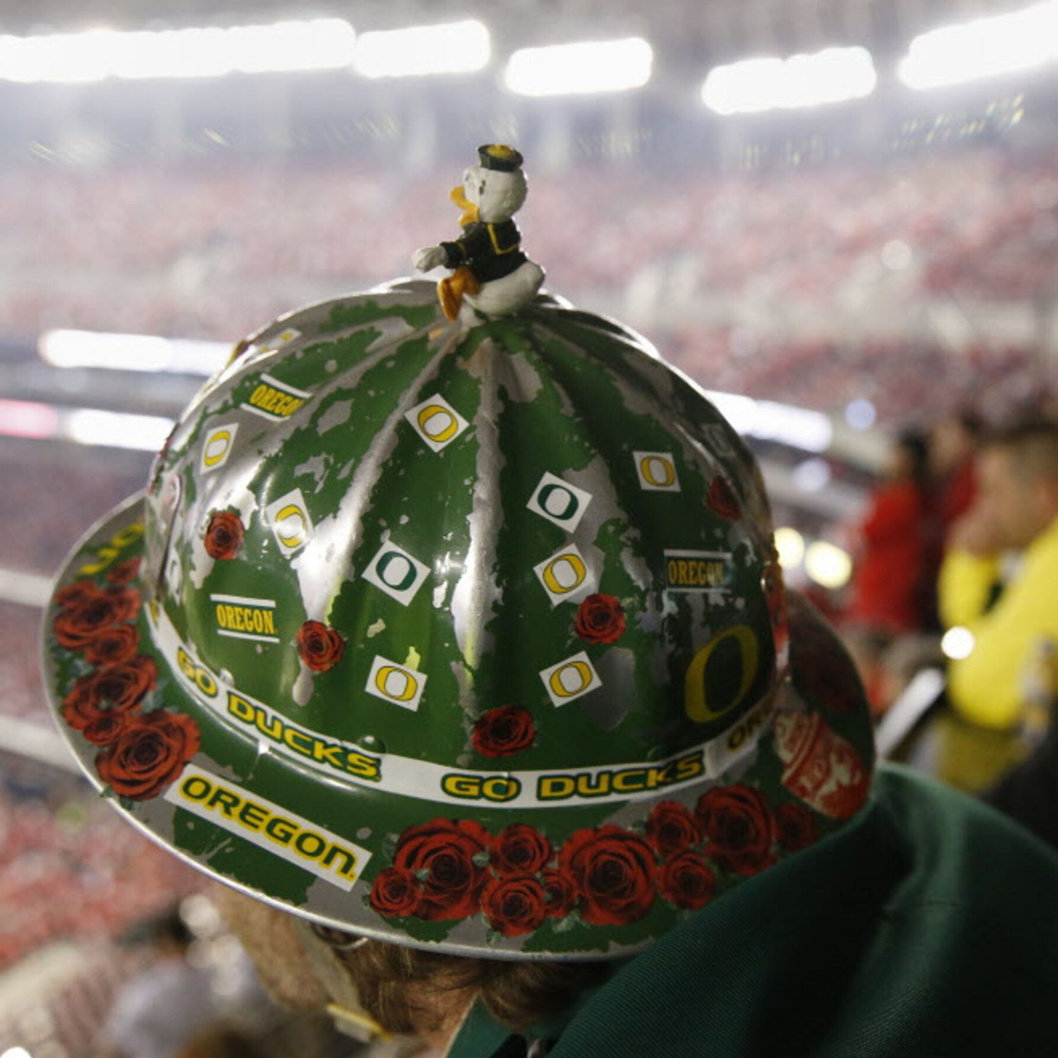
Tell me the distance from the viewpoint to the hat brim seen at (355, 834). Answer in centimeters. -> Roughly 44.8 cm.
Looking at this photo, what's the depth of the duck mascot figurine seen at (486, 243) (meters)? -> Roughly 0.470 m.
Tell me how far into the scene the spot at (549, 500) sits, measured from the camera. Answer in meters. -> Roughly 0.449 m.
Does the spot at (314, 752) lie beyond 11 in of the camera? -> Yes.
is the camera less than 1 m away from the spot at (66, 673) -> Yes.
